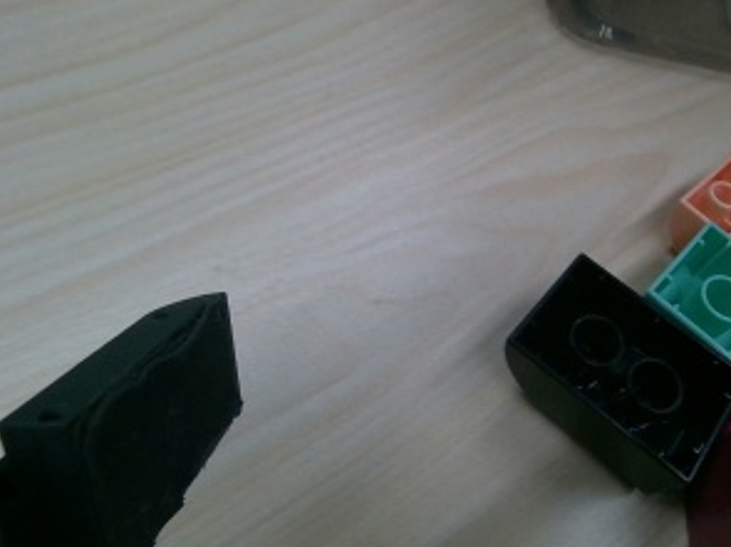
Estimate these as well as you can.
> Grasp planning: width of the black brick?
4.8 cm
> Which has the lower depth value, the black brick or the desk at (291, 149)?
the black brick
> Can you estimate how far the desk is from the black brick at (625, 370)?
11.7 cm
